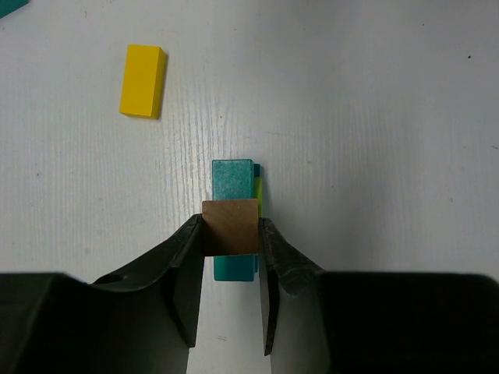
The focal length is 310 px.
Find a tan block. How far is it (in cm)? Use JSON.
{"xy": [230, 222], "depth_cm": 13.9}
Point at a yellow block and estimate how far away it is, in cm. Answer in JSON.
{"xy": [142, 82], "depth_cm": 21.7}
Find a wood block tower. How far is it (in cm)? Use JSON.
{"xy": [232, 181], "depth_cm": 18.7}
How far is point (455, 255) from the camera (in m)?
0.211
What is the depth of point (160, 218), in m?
0.228
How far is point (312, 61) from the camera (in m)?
0.218
